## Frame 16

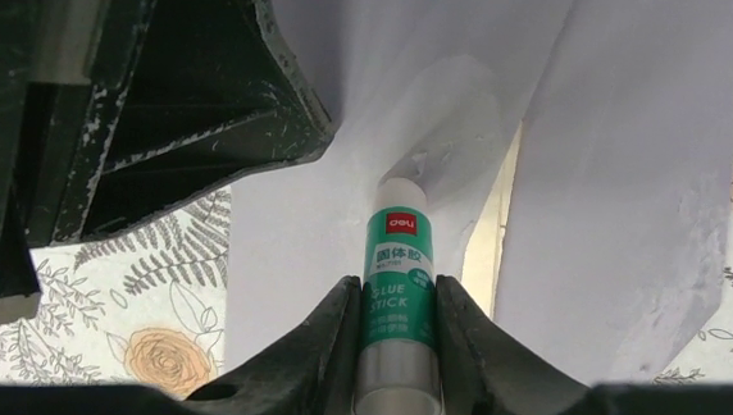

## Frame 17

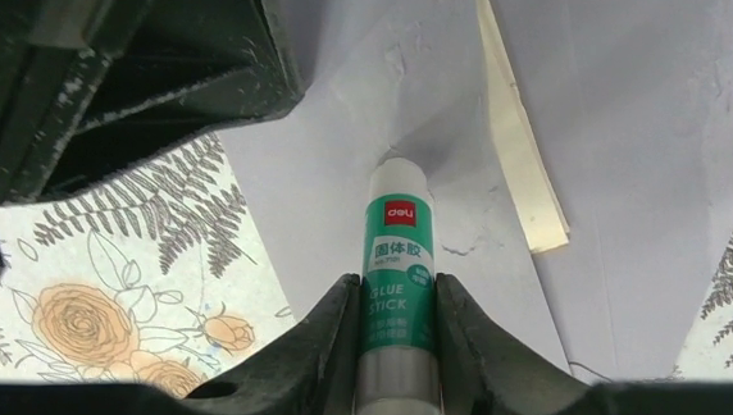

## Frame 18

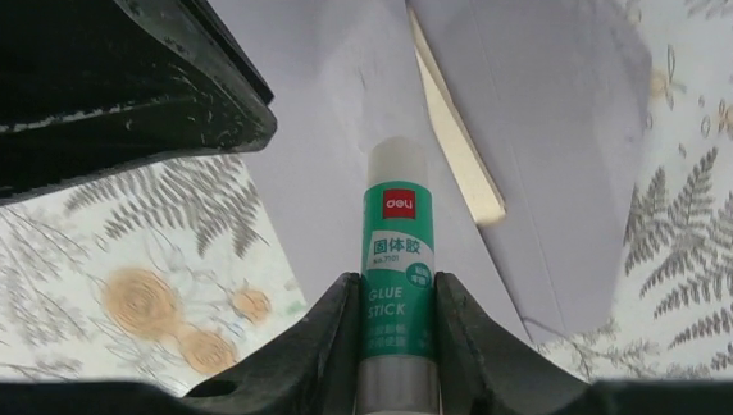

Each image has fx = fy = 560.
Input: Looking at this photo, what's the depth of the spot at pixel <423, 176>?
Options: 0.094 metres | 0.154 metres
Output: 0.154 metres
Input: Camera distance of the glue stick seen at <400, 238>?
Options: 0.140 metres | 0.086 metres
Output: 0.140 metres
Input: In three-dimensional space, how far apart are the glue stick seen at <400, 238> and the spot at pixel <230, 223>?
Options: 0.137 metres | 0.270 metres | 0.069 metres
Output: 0.137 metres
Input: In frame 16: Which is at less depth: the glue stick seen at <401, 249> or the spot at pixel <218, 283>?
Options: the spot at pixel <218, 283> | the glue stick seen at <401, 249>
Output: the glue stick seen at <401, 249>
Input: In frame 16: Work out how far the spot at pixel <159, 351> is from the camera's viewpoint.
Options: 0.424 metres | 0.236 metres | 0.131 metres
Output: 0.236 metres
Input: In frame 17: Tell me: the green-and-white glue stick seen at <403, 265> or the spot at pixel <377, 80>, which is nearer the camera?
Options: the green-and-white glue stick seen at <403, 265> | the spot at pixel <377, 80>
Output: the green-and-white glue stick seen at <403, 265>
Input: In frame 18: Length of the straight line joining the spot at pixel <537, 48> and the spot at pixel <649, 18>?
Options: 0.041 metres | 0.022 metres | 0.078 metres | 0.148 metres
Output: 0.041 metres
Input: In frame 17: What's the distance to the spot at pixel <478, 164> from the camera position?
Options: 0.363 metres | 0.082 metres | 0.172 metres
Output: 0.172 metres
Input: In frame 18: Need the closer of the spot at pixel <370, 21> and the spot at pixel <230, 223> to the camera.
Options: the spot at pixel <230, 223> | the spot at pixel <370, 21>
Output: the spot at pixel <370, 21>
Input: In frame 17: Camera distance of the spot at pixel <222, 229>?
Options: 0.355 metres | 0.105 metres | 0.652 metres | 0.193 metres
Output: 0.193 metres
